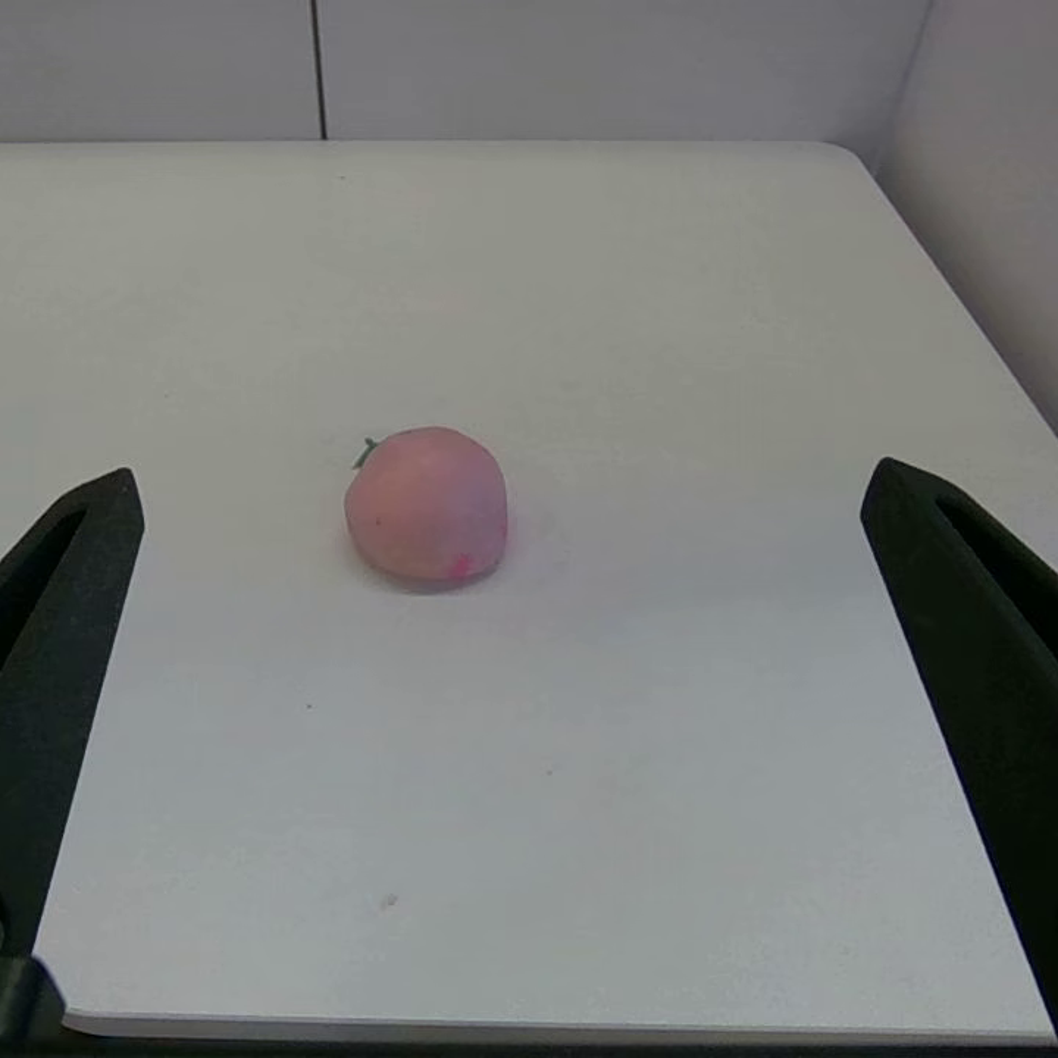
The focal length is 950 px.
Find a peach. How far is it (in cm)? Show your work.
Position in the image: (428, 504)
Endpoints: (344, 504), (506, 504)
Size in pixels = 506 - 344 = 162 px
Actual size: about 5.8 cm
Distance from the camera = focal length * actual size / size in pixels = 950 * 5.8 / 162 = 34.0 cm
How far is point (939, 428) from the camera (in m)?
0.408
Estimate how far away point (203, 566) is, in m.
0.356
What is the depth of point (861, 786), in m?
0.284
